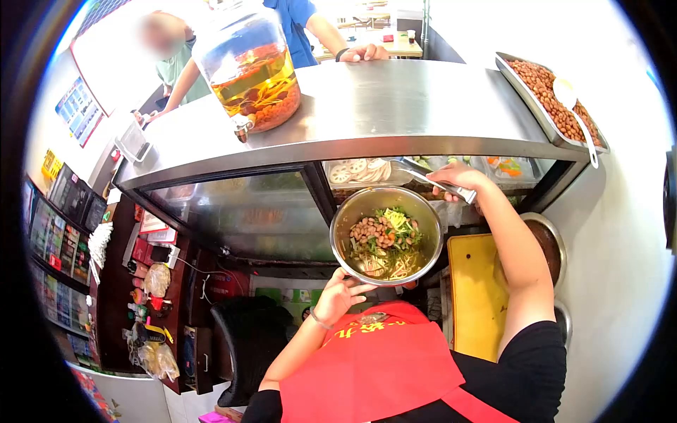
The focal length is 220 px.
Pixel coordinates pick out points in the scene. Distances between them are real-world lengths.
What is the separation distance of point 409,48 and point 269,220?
1.791 m

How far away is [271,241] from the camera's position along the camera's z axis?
3.360 feet

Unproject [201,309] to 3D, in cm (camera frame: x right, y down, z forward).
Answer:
(-73.3, 53.0, 76.4)

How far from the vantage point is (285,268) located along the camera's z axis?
118.9cm

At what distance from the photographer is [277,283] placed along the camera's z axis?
1.376 metres

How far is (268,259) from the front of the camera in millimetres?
1148

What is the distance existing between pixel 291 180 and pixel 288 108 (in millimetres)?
299

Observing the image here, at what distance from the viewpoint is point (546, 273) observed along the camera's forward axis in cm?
23.4

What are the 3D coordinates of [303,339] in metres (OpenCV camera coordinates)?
(-0.092, 0.261, 0.340)

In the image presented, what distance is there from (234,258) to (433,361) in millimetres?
1190

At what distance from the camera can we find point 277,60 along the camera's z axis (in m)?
0.256

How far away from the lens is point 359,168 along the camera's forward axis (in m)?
0.579

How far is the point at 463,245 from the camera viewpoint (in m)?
0.655

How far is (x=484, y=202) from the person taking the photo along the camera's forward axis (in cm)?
33.2

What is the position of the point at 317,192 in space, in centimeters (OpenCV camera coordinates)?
(-7.3, -1.7, 46.3)

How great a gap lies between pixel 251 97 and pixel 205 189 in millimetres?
437

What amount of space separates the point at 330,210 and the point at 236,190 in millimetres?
338
